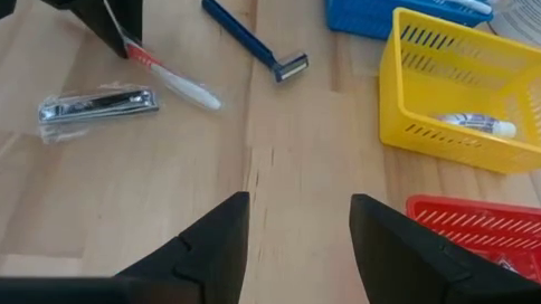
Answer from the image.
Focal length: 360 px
Along the camera's viewing axis, the spot at pixel (151, 268) is 62mm out.
In this image, the depth of the red basket located at (523, 234) is roughly 251mm.
From the lens, the spot at pixel (500, 183) is about 307mm away.
The spot at pixel (237, 81) sits 300mm from the camera.
